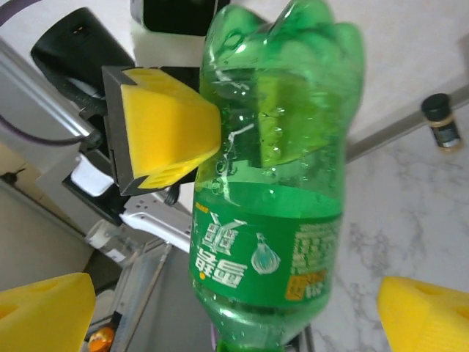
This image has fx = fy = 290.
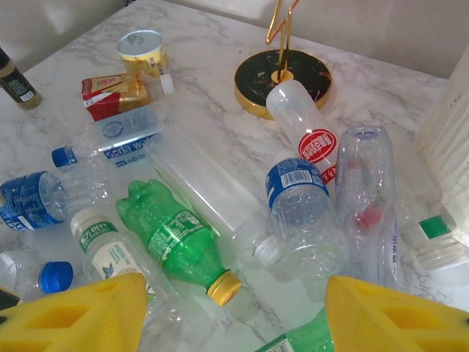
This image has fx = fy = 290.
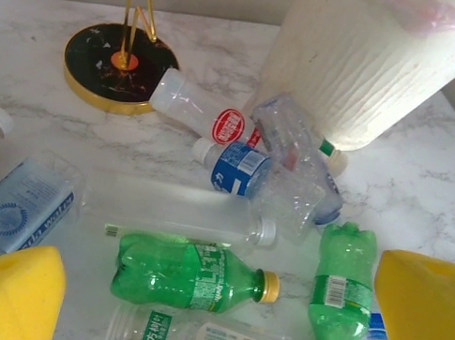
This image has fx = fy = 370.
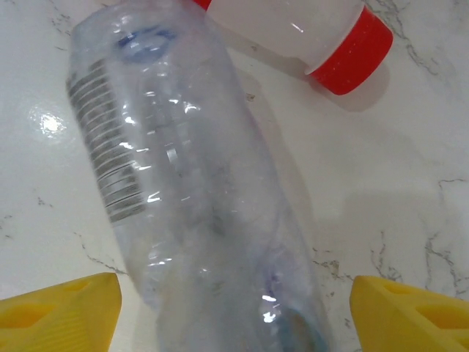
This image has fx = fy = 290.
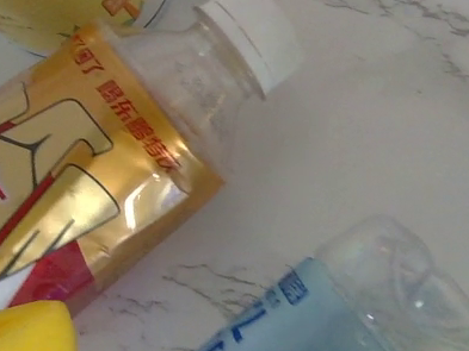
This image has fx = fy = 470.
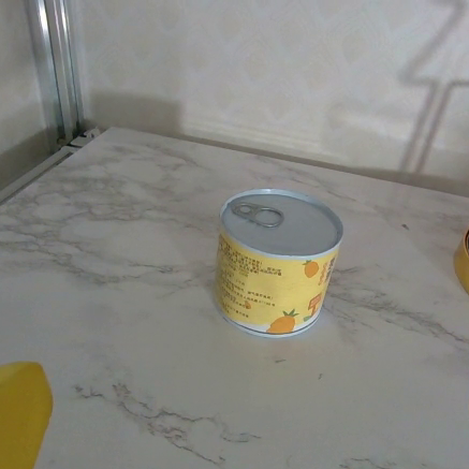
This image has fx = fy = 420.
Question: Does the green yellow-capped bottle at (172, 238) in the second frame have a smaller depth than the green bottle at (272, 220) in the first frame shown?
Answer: No

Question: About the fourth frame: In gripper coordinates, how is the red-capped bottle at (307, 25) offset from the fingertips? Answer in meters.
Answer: Right: 0.024 m, up: 0.078 m, forward: 0.042 m

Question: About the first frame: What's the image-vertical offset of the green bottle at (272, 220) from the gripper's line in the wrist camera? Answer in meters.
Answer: Up: 0.021 m

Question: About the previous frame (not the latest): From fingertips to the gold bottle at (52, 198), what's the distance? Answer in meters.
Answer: About 0.062 m

